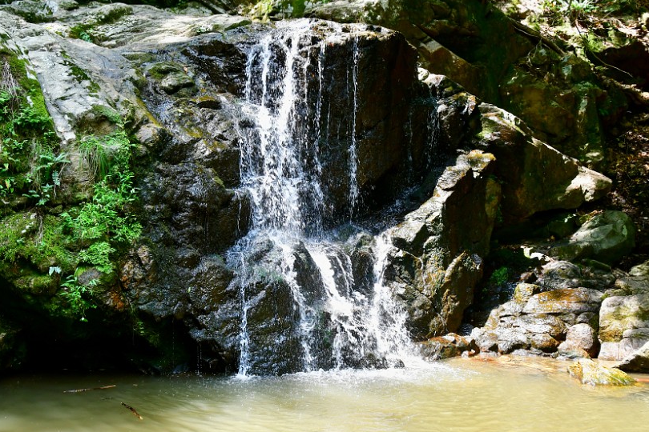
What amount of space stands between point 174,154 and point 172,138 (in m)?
0.26

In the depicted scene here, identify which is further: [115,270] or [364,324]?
[364,324]

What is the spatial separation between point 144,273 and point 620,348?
703 centimetres

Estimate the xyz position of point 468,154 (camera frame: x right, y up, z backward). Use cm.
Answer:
(268, 114, -1001)

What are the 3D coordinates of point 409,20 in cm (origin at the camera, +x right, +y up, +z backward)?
(184, 426, -1181)

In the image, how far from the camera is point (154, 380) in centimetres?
604

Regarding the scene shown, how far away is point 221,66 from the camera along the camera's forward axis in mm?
9303

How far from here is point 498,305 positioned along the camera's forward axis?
9583 millimetres

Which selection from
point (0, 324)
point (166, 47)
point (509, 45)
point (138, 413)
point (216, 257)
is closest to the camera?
point (138, 413)

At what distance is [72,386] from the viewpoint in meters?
5.55

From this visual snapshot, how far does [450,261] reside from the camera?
8970 mm

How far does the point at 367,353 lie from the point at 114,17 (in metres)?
8.61

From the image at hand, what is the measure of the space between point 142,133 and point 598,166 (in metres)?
10.8

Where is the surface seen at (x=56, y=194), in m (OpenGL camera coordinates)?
(-3.08, 0.24, -6.11)

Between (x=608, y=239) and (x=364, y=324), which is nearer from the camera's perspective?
(x=364, y=324)

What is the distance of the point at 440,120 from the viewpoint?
10.1m

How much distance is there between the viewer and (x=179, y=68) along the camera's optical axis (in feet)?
28.8

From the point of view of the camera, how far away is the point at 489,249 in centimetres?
1020

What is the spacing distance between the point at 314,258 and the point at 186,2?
8.11 metres

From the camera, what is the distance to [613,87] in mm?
14100

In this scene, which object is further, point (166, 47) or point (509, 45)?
point (509, 45)

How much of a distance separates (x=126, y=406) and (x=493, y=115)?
8.52 m

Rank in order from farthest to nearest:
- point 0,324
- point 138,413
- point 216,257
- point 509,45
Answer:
point 509,45
point 216,257
point 0,324
point 138,413
